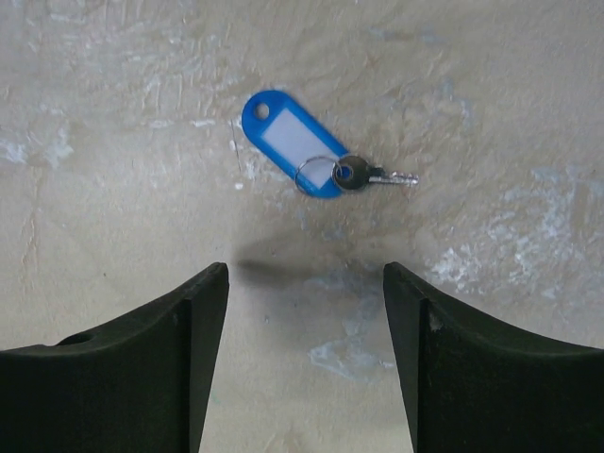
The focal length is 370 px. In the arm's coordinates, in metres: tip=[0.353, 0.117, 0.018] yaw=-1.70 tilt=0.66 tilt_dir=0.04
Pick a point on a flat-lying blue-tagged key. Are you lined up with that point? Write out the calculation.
Flat-lying blue-tagged key: at (284, 131)
Going straight down, the gripper lands at: (307, 265)
Error right in the image ~ -0.007 m
Error up in the image ~ 0.055 m
Image right, in the arm's axes = (cos(yaw), sin(yaw)) = (cos(-1.70), sin(-1.70)) = (-0.129, -0.992)
Image up, in the arm's axes = (-sin(yaw), cos(yaw)) = (0.992, -0.129)
Move = error right * image right + error up * image up = -0.007 * (-0.129, -0.992) + 0.055 * (0.992, -0.129) = (0.055, 0.000) m
New position = tip + move = (0.353, 0.117) + (0.055, 0.000) = (0.408, 0.117) m
Distance to move = sqrt(0.055**2 + 0.000**2) = 0.055 m
Lined up (within 0.02 m)? 0.055 >= 0.02, so no
